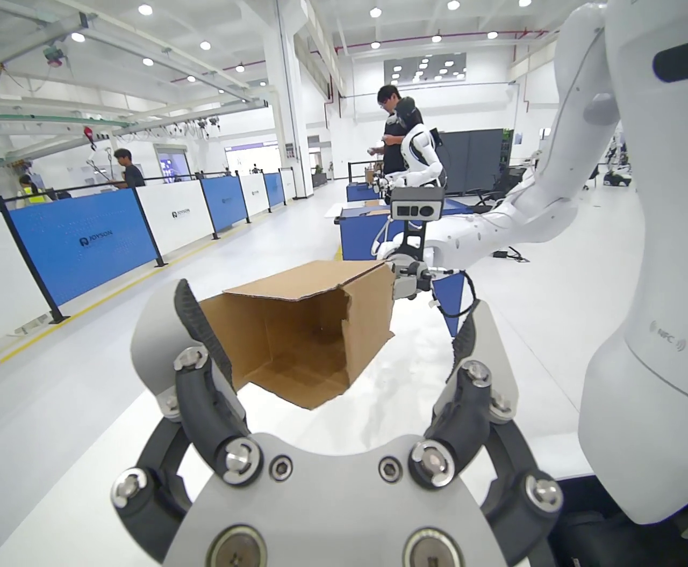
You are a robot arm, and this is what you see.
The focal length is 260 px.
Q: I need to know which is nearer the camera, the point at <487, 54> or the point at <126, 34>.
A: point at <126, 34>
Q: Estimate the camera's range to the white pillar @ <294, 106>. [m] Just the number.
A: 5.77
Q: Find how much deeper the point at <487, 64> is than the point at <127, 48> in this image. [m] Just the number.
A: 2.42
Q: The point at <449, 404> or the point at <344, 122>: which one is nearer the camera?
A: point at <449, 404>
